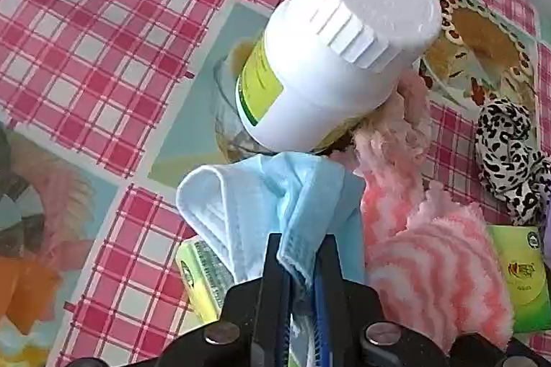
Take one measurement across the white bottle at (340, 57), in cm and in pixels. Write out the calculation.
Actual size: about 5.4 cm
Opposite edges: (278, 6), (388, 96)
Size in pixels = sqrt((388 - 278)^2 + (96 - 6)^2) = 142 px
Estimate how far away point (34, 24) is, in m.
0.185
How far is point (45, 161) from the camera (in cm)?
16.7
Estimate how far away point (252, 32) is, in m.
0.236
